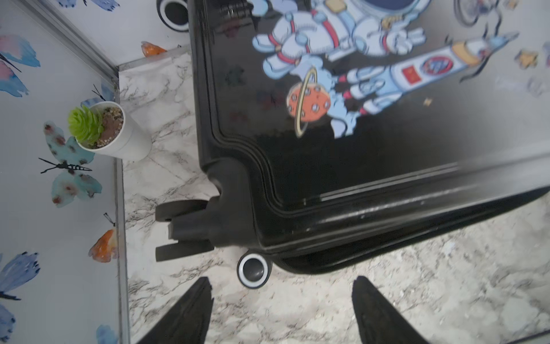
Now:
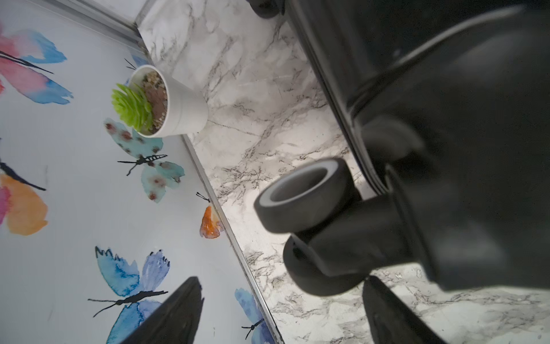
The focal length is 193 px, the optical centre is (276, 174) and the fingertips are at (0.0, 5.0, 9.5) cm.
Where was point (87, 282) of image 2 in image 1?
out of view
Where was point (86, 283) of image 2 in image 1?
out of view
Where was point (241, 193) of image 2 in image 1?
[150, 222]
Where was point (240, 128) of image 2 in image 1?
[171, 170]
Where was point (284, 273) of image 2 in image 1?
[161, 306]
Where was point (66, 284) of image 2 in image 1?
out of view
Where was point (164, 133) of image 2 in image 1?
[102, 152]
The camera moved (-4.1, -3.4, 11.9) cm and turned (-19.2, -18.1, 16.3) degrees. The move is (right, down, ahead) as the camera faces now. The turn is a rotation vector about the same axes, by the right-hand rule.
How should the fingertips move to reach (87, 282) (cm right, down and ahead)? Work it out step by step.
In image 1: out of view, so can't triangulate
Depth ~ 22.6 cm
Right of the camera ~ -22.4 cm
Down from the camera ~ 11.8 cm
From the fingertips = (right, down, depth) - fingertips = (-22.4, 11.8, 22.6) - (0.0, 5.0, 9.5) = (-22.4, 6.8, 13.1) cm
Is that point where the fingertips would close? no
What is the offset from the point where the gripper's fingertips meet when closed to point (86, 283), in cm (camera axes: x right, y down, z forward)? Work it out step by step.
In image 1: out of view, so can't triangulate
Depth ~ 22.5 cm
Right of the camera ~ -22.3 cm
Down from the camera ~ 11.9 cm
From the fingertips = (right, down, depth) - fingertips = (-22.3, 11.9, 22.5) - (0.0, 5.0, 9.5) = (-22.3, 6.9, 13.0) cm
Is that point where the fingertips would close? no
